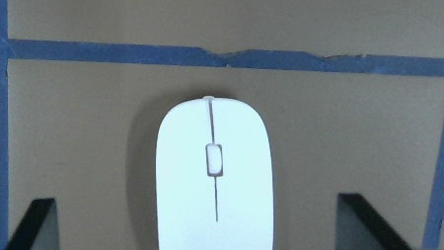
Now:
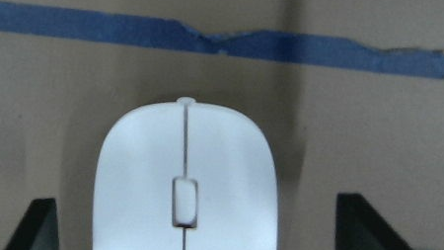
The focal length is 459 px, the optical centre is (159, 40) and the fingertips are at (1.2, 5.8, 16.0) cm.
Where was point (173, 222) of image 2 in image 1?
[207, 173]
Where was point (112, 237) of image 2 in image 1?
[169, 186]
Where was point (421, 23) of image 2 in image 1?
[347, 39]
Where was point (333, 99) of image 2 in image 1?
[299, 91]
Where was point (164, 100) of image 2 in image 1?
[194, 98]
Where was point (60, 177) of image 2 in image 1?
[127, 156]
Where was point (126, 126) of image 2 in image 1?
[173, 115]
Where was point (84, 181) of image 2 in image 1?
[143, 156]
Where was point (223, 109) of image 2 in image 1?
[233, 100]
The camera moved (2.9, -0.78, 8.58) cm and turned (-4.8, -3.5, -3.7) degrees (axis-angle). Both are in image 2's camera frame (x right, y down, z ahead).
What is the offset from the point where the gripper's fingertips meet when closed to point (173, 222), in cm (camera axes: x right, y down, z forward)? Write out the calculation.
In image 1: (207, 173)
Lens distortion: small
Corrected for the turn = (207, 173) rotated by (4.8, 3.5, 3.7) degrees = (227, 137)
Parallax in y = 137 - 222 = -85 px
Pixels from centre = 137 - 40 = 97 px
Depth = (focal length · move down - pixels from centre · move ahead) / parallax = (459 · (-0.78) - 97 · 8.58) / (-85) = (-358.02 - 832.26) / (-85) = -1190.28 / (-85) = 14.0 cm
Right of the camera = (x - centre x) · depth / focal length = (173 - 159) · 14.0 / 459 = 0.4 cm
Down from the camera = (y - centre y) · depth / focal length = (222 - 40) · 14.0 / 459 = 5.6 cm
Offset = (right, down, depth) - fingertips = (0.4, 5.6, 14.0) - (1.2, 5.8, 16.0) = (-0.8, -0.2, -2.0) cm
Between the fingers? yes
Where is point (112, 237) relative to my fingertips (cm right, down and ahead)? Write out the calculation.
In image 1: (169, 186)
Lens distortion: small
Corrected for the turn = (169, 186) rotated by (4.8, 3.5, 3.7) degrees = (189, 146)
Parallax in y = 146 - 237 = -91 px
Pixels from centre = 146 - 40 = 106 px
Depth = (focal length · move down - pixels from centre · move ahead) / parallax = (459 · (-0.78) - 106 · 8.58) / (-91) = (-358.02 - 909.48) / (-91) = -1267.5 / (-91) = 13.9 cm
Right of the camera = (x - centre x) · depth / focal length = (112 - 159) · 13.9 / 459 = -1.4 cm
Down from the camera = (y - centre y) · depth / focal length = (237 - 40) · 13.9 / 459 = 6.0 cm
Offset = (right, down, depth) - fingertips = (-1.4, 6.0, 13.9) - (1.2, 5.8, 16.0) = (-2.6, 0.2, -2.1) cm
Between the fingers? maybe
